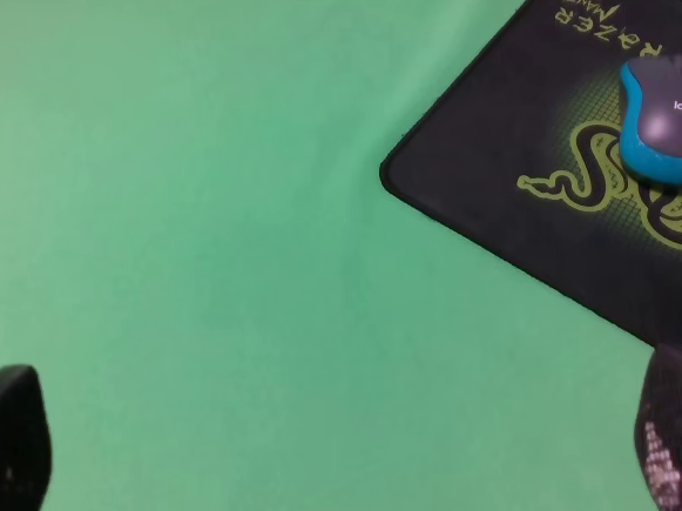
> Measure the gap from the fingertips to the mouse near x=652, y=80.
~0.371 m
